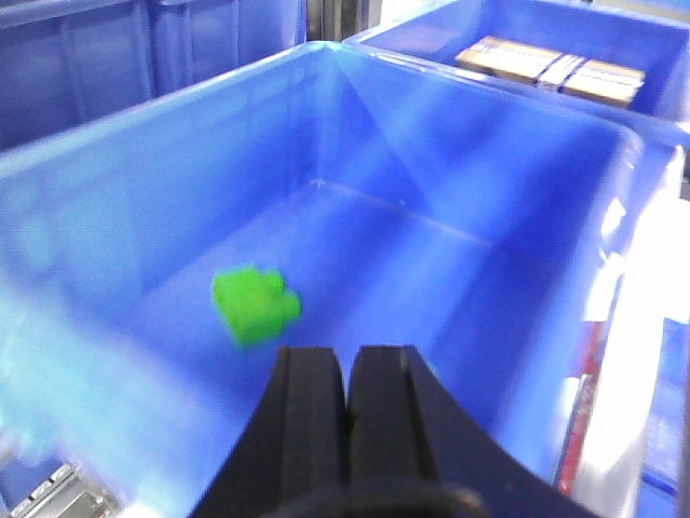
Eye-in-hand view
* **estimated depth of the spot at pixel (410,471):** 8.1 centimeters
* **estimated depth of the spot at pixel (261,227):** 55.7 centimeters
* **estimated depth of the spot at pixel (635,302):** 49.3 centimeters
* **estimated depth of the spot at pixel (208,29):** 66.8 centimeters
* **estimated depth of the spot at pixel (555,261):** 52.9 centimeters
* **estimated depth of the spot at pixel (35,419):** 30.2 centimeters
